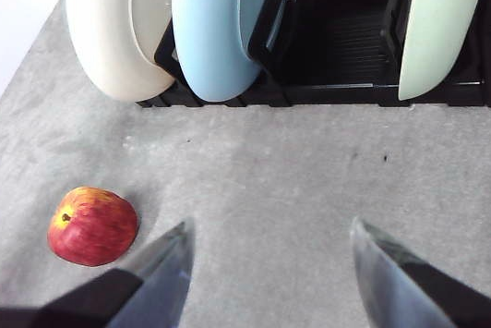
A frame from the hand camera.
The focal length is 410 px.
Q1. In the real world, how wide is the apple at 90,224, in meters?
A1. 0.074 m

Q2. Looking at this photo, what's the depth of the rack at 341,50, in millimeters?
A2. 370 mm

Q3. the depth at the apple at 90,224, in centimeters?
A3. 36.9 cm

